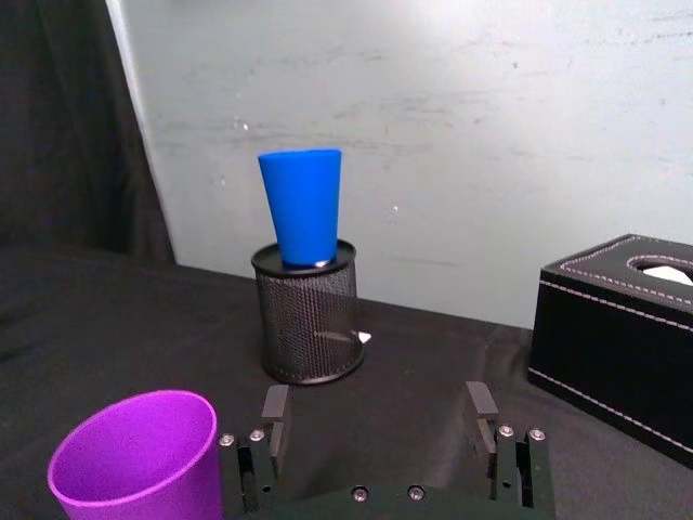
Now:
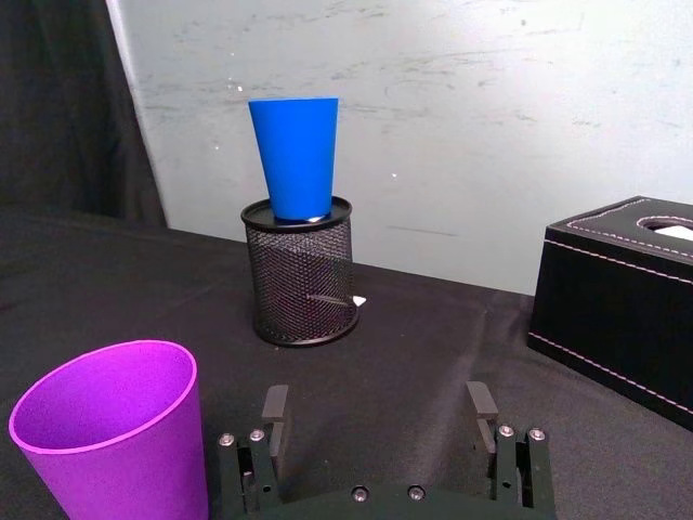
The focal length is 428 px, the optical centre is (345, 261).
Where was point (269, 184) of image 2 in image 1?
[277, 232]
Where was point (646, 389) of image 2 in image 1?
[643, 425]
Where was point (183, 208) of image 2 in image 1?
[190, 240]
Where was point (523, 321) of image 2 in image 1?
[523, 356]
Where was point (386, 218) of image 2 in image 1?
[388, 249]
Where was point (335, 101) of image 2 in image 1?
[338, 153]
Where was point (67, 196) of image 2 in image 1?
[78, 232]
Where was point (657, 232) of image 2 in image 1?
[646, 273]
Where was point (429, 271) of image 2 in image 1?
[432, 300]
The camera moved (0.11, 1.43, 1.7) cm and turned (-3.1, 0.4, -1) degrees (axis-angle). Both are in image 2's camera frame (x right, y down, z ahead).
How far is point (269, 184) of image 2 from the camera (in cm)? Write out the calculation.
Match in image 1: (277, 232)
Lens distortion: small
Without the rotation = (277, 232) rotated by (3.1, -0.4, 1) degrees = (274, 207)
Parallax in y = 207 - 184 = 23 px
Pixels from centre = 207 - 261 = -54 px
Depth = (focal length × move down - pixels from centre × move ahead) / parallax = (428 × 1.43 - (-54) × 1.7) / 23 = (612.04 - (-91.8)) / 23 = 703.84 / 23 = 30.6 cm
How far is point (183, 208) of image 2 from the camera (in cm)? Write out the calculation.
Match in image 1: (190, 240)
Lens distortion: small
Without the rotation = (190, 240) rotated by (3.1, -0.4, 1) degrees = (187, 214)
Parallax in y = 214 - 208 = 6 px, too small to triangulate
Estimated depth ≈ 103.1 cm
